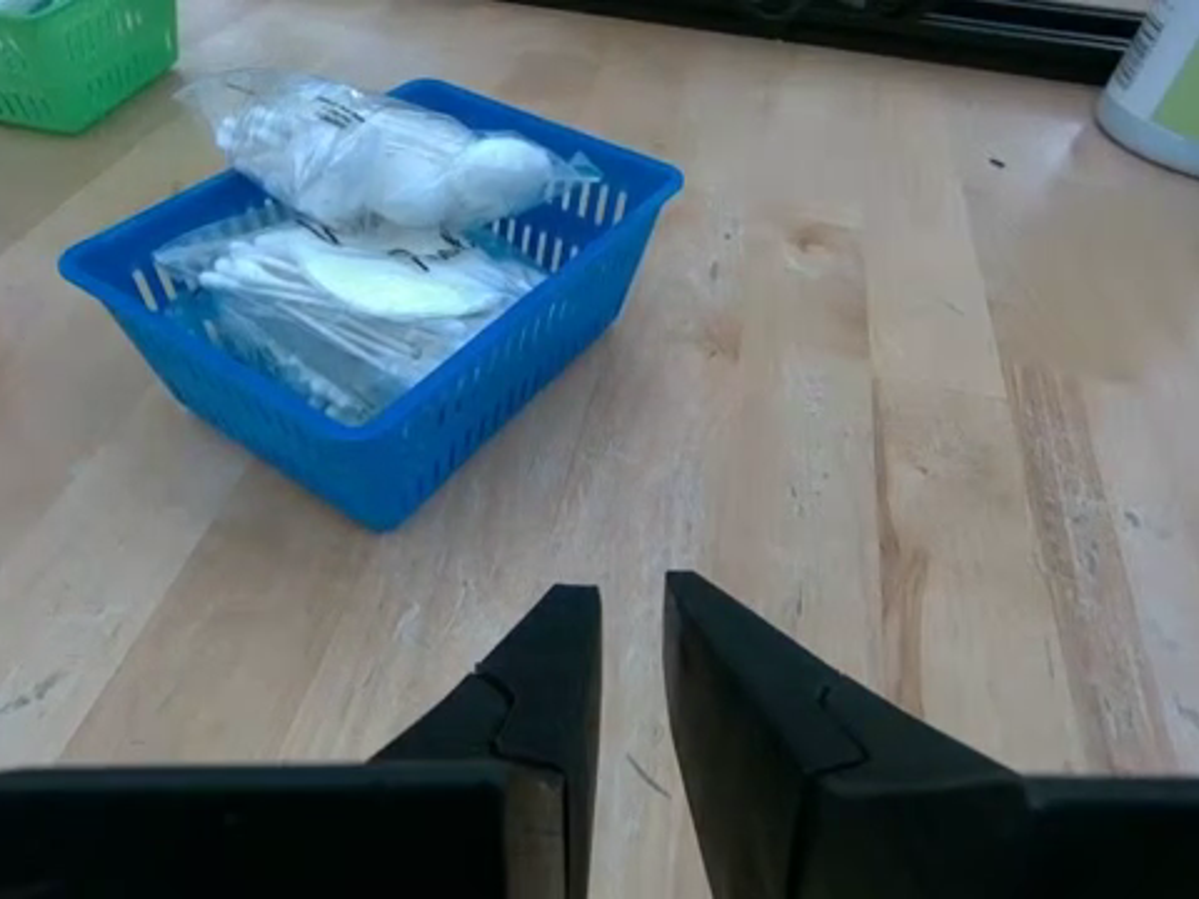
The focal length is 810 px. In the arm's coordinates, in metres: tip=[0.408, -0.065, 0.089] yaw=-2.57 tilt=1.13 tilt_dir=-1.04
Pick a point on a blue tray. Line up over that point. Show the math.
Blue tray: at (375, 465)
Spot straight below the gripper: (562, 842)
Offset right in the image ≈ -0.048 m
Offset up in the image ≈ 0.070 m
Image right, in the arm's axes = (cos(yaw), sin(yaw)) = (cos(-2.57), sin(-2.57)) = (-0.841, -0.541)
Image up, in the arm's axes = (-sin(yaw), cos(yaw)) = (0.541, -0.841)
Move = offset right · image right + offset up · image up = -0.048 · (-0.841, -0.541) + 0.070 · (0.541, -0.841) = (0.078, -0.033) m
New position = tip + move = (0.408, -0.065) + (0.078, -0.033) = (0.486, -0.098) m
Length of the move = √(0.078² + (-0.033)²) = 0.085 m
Already lined up (within 0.02 m)? 0.085 ≥ 0.02, so no
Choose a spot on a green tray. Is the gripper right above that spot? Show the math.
Green tray: at (41, 71)
Spot straight below the gripper: (562, 842)
Offset right in the image ≈ -0.222 m
Offset up in the image ≈ 0.290 m
Image right, in the arm's axes = (cos(yaw), sin(yaw)) = (cos(-2.57), sin(-2.57)) = (-0.841, -0.541)
Image up, in the arm's axes = (-sin(yaw), cos(yaw)) = (0.541, -0.841)
Move = offset right · image right + offset up · image up = -0.222 · (-0.841, -0.541) + 0.290 · (0.541, -0.841) = (0.344, -0.124) m
New position = tip + move = (0.408, -0.065) + (0.344, -0.124) = (0.752, -0.189) m
Length of the move = √(0.344² + (-0.124)²) = 0.366 m
Lined up (within 0.02 m)? 0.366 ≥ 0.02, so no
